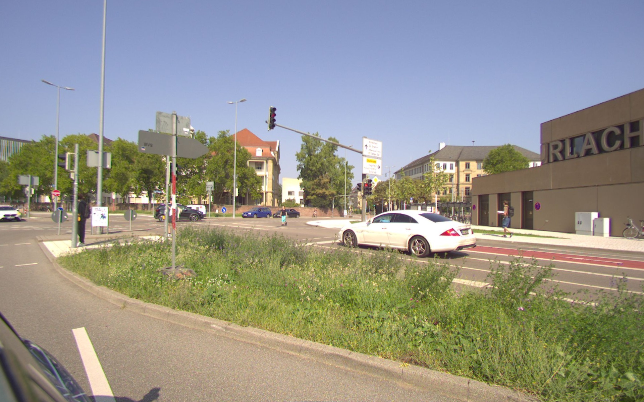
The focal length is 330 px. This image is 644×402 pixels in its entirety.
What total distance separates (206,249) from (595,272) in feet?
29.4

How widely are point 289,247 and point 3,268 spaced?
22.7 feet

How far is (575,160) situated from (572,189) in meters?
1.79

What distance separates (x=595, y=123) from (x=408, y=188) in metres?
14.9

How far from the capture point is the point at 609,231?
18373 millimetres

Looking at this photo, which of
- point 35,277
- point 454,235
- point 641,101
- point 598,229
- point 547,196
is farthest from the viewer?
point 547,196

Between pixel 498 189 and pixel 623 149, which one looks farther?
pixel 498 189

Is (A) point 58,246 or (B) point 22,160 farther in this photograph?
(B) point 22,160

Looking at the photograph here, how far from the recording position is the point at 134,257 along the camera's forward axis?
787cm

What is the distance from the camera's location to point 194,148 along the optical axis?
19.7 ft

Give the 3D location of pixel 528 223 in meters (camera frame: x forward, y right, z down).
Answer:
(25.19, 15.89, 1.72)

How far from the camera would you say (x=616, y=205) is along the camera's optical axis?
719 inches

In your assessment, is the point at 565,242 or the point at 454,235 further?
the point at 565,242

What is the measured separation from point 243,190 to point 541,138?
205ft

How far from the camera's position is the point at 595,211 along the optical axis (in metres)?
19.5

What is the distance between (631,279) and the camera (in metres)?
7.19

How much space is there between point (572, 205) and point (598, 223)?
241 centimetres

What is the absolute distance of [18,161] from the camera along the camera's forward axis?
251 feet

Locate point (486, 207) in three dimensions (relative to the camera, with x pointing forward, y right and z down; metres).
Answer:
(31.44, 15.89, 0.69)

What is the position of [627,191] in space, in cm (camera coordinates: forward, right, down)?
(1767, 1639, -46)

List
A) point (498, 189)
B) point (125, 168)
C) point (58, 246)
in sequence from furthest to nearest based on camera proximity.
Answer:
point (125, 168), point (498, 189), point (58, 246)

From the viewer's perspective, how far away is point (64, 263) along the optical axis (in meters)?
7.26

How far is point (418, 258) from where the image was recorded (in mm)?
9954
